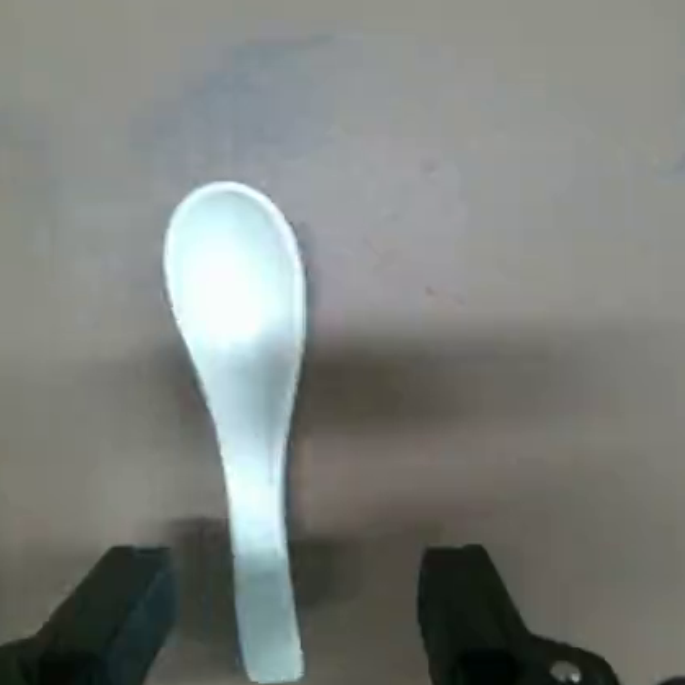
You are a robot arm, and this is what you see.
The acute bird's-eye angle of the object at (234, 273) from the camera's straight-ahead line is 4 degrees.
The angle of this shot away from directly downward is 4 degrees.
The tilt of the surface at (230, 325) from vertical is 88 degrees.
